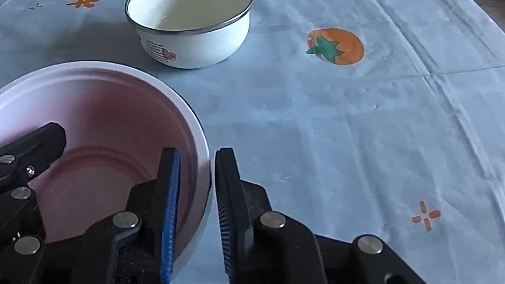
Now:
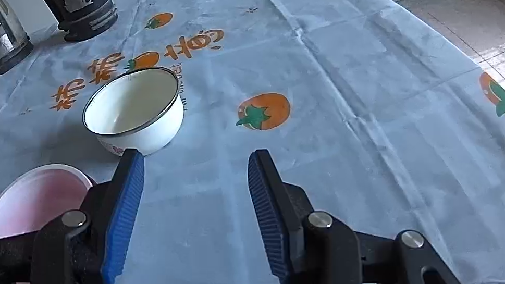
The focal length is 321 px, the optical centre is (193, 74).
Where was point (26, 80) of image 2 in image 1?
out of view
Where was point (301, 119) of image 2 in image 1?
[376, 62]
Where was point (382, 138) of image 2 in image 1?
[457, 102]
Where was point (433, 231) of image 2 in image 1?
[503, 205]
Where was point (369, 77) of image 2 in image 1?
[438, 40]
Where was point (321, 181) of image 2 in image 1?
[404, 131]
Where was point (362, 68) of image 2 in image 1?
[430, 29]
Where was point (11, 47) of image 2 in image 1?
out of view
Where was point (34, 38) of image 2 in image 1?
out of view
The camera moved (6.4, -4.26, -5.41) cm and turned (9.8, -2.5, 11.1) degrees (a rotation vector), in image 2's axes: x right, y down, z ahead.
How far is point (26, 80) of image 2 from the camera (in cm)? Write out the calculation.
In image 1: out of view, so can't triangulate
Depth ≈ 57.8 cm
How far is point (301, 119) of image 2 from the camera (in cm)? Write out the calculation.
In image 1: (376, 62)
Lens distortion: too large to triangulate
Depth ≈ 29.0 cm
